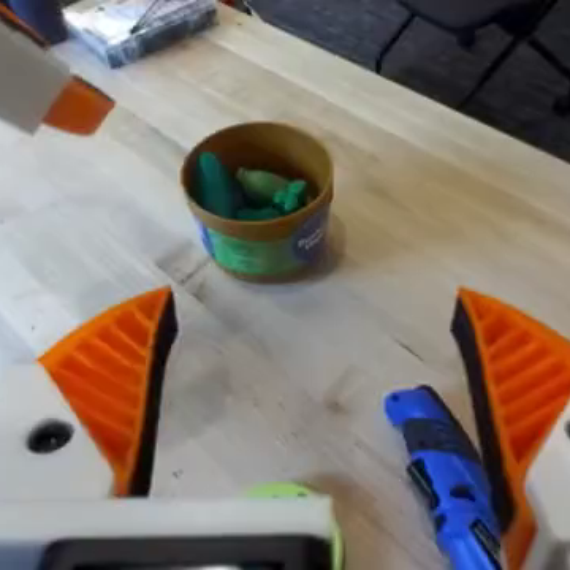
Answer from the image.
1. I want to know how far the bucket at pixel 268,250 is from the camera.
Approximately 0.517 metres.
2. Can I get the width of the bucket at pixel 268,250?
Approximately 0.131 metres.
